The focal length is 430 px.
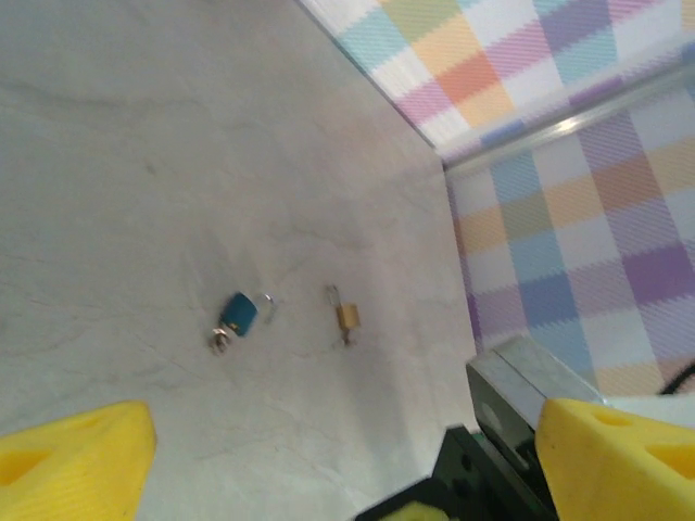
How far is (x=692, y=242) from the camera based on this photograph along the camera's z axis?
66.9cm

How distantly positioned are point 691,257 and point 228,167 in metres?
0.717

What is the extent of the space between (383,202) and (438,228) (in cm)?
18.8

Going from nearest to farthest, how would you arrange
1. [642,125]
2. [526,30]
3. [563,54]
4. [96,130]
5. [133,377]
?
[133,377], [96,130], [526,30], [563,54], [642,125]

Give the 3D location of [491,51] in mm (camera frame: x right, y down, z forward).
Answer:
(244, -343, 688)

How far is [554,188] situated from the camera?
82.5cm

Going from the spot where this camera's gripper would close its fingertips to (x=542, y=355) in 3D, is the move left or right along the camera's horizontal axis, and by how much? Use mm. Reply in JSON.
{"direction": "right", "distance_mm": 63}

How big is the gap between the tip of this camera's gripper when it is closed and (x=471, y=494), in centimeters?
10.5

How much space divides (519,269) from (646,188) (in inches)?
9.84

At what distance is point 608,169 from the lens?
2.540 ft

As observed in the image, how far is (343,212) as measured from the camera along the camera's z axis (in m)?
0.507

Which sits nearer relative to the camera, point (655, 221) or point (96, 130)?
point (96, 130)

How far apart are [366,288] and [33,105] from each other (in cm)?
35.1

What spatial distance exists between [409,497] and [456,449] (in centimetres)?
3.1

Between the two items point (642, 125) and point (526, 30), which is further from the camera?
point (642, 125)

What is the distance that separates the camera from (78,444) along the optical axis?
70 millimetres

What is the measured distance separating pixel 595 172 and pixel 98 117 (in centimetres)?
81.5

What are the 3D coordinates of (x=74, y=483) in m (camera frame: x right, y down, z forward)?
(-0.042, 0.035, 0.067)

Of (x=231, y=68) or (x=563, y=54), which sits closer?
(x=231, y=68)

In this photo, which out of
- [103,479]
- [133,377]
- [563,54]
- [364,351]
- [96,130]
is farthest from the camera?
[563,54]

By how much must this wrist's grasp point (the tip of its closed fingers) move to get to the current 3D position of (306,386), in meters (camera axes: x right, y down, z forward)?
(-0.031, 0.074, 0.278)

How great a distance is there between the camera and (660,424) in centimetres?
7.5

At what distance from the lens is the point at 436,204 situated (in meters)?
0.786

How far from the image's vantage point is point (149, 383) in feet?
0.852

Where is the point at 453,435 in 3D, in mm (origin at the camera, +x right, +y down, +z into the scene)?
(48, 75, 183)

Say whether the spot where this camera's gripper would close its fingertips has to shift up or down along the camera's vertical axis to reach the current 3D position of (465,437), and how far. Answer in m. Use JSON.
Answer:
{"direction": "down", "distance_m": 0.040}

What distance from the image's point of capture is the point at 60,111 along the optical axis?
0.862 ft
